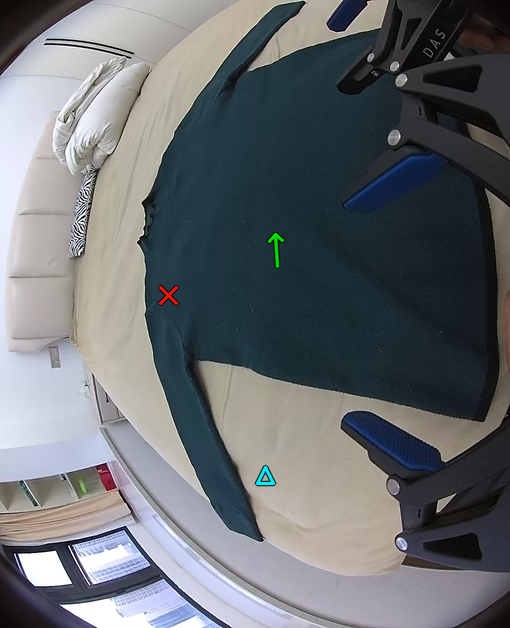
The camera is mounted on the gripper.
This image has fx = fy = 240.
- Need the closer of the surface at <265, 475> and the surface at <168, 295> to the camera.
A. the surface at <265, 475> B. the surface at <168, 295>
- A
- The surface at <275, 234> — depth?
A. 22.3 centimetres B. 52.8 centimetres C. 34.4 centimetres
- A
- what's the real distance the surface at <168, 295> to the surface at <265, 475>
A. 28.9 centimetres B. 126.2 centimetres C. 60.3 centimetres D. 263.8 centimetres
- A
